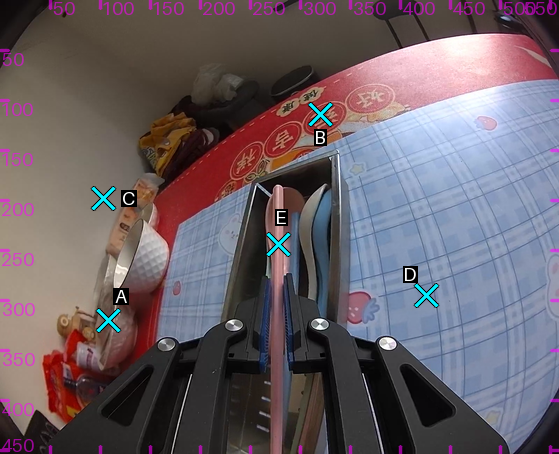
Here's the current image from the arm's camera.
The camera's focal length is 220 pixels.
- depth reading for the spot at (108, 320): 286mm
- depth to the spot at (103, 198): 599mm
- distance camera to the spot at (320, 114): 278mm
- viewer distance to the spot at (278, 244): 134mm
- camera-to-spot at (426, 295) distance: 113mm
